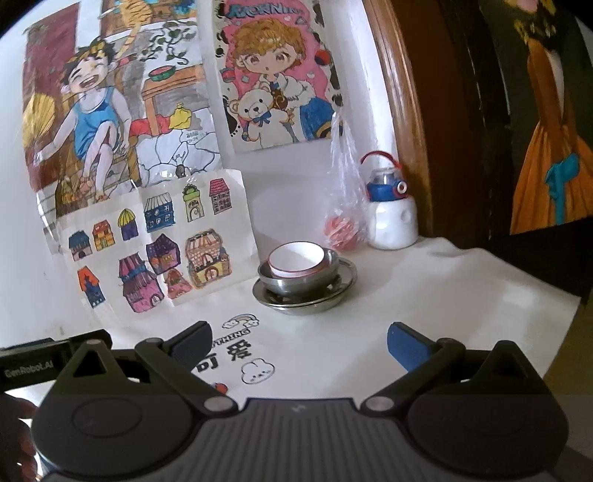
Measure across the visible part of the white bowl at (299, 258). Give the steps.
Real size ≈ 8.8 cm
Edges: (269, 265), (324, 252)
Size in the image = sqrt((324 - 269)^2 + (265 - 252)^2) = 57 px
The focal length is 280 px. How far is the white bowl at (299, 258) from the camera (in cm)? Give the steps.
Distance = focal length * real size / size in the image = 280 * 8.8 / 57 = 43.2 cm
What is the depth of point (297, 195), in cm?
55.6
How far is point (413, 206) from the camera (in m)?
0.507
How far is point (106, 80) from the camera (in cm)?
32.0
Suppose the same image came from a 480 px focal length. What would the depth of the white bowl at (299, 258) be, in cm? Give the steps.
Distance = focal length * real size / size in the image = 480 * 8.8 / 57 = 74.1 cm
